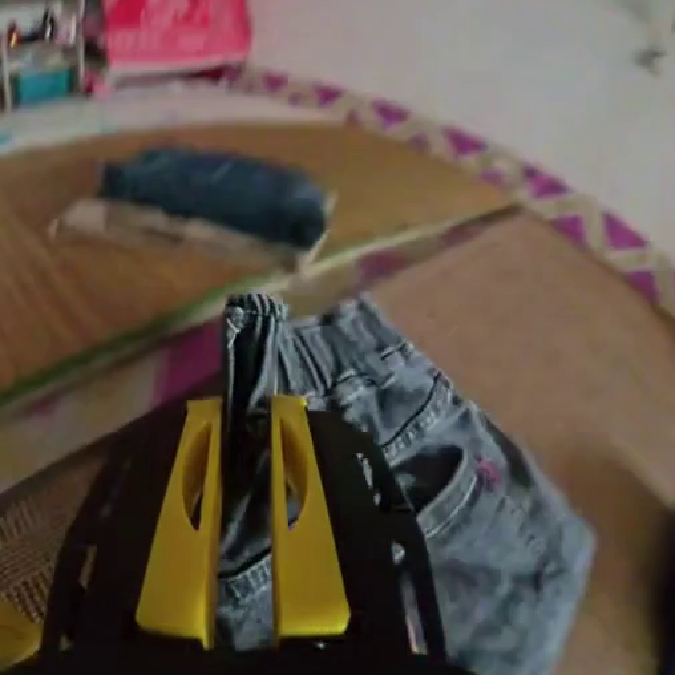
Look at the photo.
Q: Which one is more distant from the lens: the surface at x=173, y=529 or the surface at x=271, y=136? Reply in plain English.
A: It would be the surface at x=271, y=136.
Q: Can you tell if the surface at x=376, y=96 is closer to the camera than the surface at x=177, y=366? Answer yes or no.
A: No.
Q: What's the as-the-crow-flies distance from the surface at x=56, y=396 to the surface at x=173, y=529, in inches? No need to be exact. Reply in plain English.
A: Roughly 11 inches in a straight line.
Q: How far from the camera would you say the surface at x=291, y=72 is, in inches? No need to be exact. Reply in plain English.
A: It's 77 inches away.
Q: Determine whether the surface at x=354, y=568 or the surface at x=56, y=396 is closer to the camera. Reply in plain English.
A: That's the surface at x=354, y=568.
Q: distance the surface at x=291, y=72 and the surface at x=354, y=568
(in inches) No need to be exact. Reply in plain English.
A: approx 98 inches
